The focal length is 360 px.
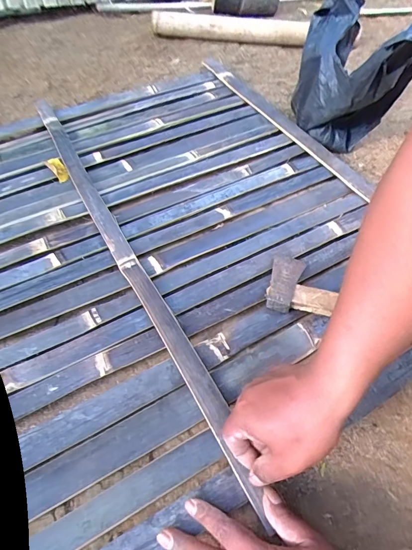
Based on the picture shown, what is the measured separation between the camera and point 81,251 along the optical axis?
0.56 meters

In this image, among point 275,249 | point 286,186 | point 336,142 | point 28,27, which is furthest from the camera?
point 28,27

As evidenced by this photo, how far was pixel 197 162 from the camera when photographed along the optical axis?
2.254 ft

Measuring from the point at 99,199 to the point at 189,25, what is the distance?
0.76 metres

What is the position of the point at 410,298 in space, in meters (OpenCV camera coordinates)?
(0.151, 0.017, 0.268)

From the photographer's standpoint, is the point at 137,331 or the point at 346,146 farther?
the point at 346,146

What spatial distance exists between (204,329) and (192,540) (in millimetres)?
229

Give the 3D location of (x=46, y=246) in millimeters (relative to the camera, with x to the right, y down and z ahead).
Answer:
(-248, -44, 565)

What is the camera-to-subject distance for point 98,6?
127.5cm

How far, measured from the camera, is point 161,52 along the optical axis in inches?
42.66

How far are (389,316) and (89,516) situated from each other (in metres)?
0.34

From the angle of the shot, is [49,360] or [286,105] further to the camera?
[286,105]

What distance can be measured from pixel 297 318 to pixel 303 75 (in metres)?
0.49

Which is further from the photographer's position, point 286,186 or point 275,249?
point 286,186

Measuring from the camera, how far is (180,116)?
0.79 m

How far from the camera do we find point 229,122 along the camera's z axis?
775mm

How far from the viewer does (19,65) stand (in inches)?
40.38

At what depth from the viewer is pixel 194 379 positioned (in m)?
0.42

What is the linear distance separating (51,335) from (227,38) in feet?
3.24

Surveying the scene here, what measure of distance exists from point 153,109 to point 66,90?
0.942ft

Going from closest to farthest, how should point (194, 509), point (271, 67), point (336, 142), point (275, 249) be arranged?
point (194, 509) < point (275, 249) < point (336, 142) < point (271, 67)

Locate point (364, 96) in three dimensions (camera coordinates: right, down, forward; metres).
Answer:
(0.263, -0.295, 0.604)

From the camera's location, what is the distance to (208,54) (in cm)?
98.7
